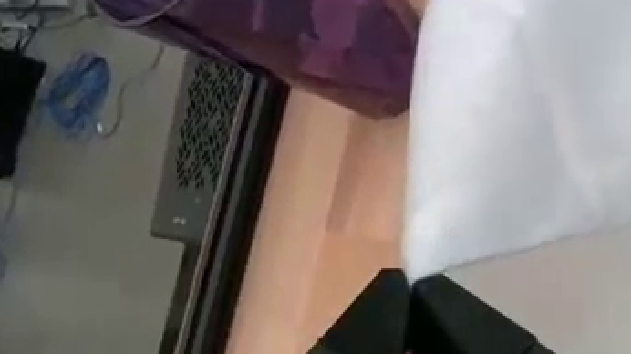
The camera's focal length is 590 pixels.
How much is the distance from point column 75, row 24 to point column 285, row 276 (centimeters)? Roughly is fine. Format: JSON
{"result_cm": 214}
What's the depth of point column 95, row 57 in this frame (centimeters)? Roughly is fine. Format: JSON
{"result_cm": 208}
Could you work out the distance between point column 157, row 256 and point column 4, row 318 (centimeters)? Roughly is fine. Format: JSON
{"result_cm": 83}
